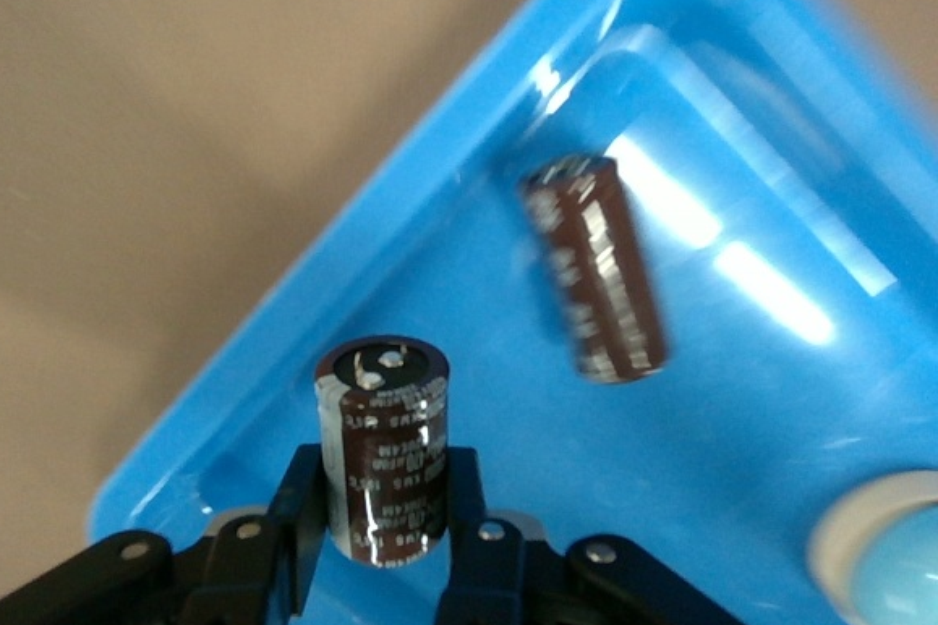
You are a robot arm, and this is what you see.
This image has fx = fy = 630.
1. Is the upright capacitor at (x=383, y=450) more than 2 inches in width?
No
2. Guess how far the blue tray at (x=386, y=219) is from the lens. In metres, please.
About 0.162 metres
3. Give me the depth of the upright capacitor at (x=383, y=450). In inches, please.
About 5.2 inches
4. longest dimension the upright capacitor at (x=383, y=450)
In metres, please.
About 0.052 metres
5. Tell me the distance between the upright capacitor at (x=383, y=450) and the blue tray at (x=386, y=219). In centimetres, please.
About 5.9 centimetres
